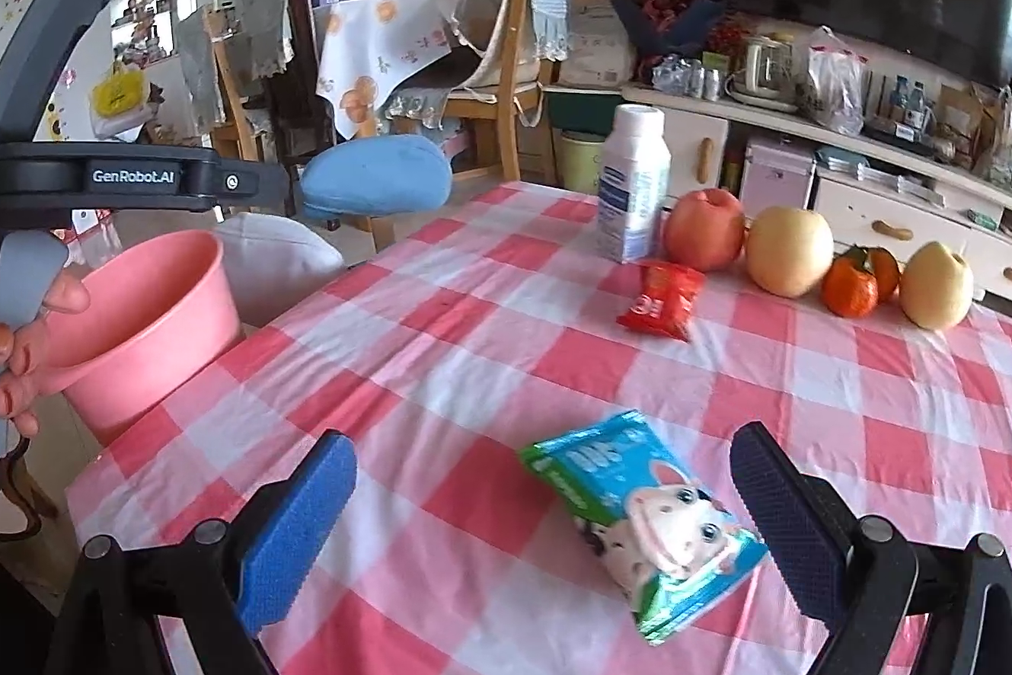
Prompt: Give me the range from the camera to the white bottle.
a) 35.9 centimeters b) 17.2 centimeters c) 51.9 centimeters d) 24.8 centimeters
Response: a

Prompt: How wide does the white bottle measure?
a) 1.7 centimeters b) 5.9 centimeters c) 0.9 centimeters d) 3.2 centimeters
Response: b

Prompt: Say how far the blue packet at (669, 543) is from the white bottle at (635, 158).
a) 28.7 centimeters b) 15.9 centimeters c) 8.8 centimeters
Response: a

